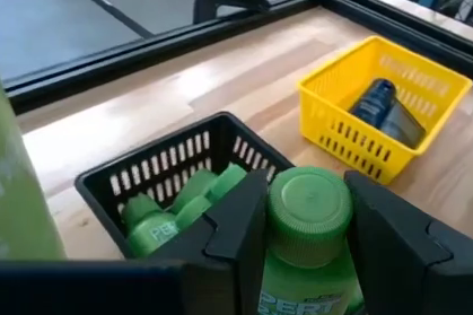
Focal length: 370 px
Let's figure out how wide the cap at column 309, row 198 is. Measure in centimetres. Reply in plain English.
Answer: Approximately 1.9 cm.
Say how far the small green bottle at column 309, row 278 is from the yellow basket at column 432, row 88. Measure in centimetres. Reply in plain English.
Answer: About 33.5 cm apart.
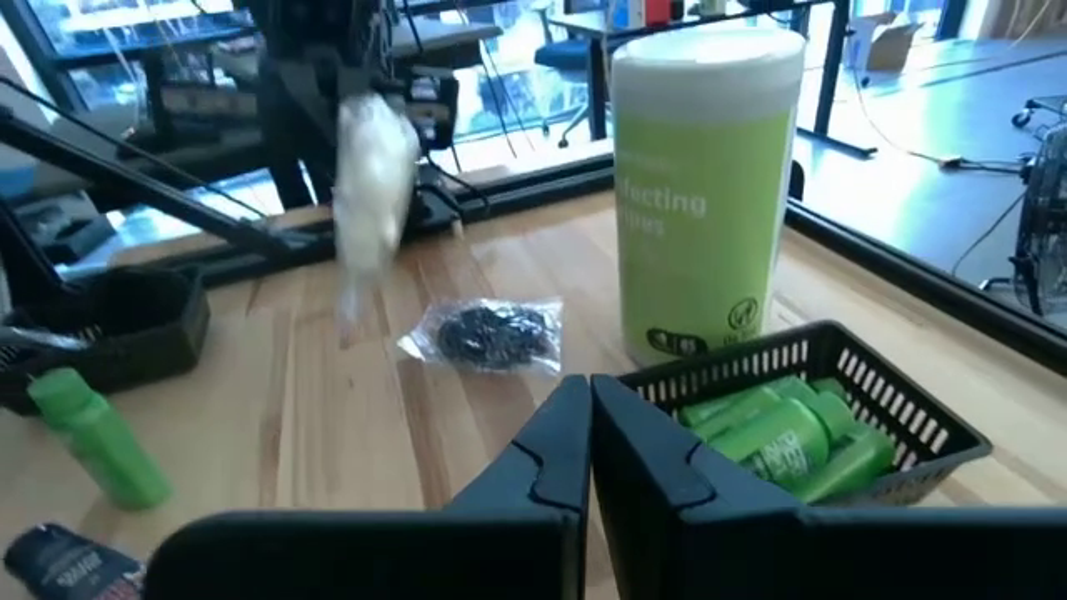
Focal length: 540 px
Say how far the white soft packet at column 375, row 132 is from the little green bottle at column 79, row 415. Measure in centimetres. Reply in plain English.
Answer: About 23.0 cm apart.
